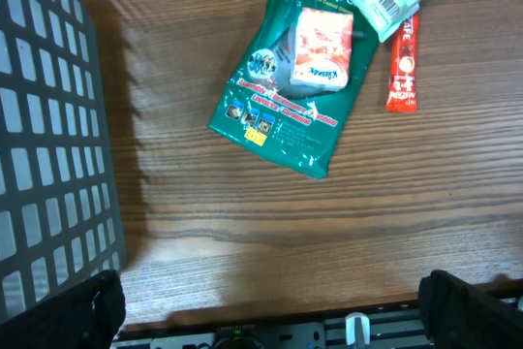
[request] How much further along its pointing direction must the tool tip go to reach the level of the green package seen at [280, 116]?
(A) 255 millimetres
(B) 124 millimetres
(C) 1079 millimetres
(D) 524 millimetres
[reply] (A)
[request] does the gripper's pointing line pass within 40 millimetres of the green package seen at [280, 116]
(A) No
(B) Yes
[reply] (B)
